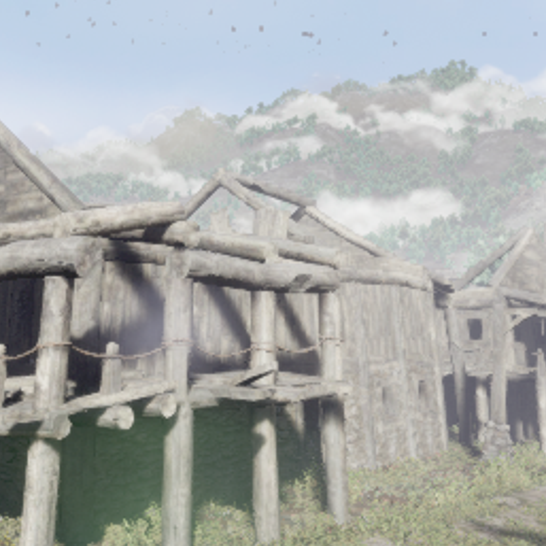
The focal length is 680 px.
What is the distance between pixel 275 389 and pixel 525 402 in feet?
67.6

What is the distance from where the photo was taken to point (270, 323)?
12724 millimetres

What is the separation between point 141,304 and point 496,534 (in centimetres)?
794

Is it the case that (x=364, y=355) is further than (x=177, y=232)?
Yes

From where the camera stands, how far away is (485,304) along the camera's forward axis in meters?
29.7

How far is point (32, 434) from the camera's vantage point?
28.5 ft

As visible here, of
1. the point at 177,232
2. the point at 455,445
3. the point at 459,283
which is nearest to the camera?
the point at 177,232

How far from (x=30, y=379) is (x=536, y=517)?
10713 millimetres

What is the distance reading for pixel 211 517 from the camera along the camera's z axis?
13479 mm

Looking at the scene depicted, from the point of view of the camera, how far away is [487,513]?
585 inches

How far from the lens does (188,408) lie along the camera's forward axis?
34.8 ft

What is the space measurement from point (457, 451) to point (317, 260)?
1140 cm

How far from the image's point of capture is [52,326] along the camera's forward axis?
9054 millimetres

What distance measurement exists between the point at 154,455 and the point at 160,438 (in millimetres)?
346

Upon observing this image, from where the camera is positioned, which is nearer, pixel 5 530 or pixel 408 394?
pixel 5 530

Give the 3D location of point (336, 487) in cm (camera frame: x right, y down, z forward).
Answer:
(113, 415, 1409)

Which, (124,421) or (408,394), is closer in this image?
(124,421)

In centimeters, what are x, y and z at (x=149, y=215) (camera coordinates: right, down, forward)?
(-203, -94, 1076)

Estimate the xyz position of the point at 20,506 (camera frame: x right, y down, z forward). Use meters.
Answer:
(-4.70, 4.28, 12.38)

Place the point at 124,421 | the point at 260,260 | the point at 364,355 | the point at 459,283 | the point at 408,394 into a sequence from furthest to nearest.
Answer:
the point at 459,283, the point at 408,394, the point at 364,355, the point at 260,260, the point at 124,421

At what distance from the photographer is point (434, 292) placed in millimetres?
25712

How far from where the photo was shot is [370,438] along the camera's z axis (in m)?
19.5

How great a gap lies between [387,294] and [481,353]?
25.2ft
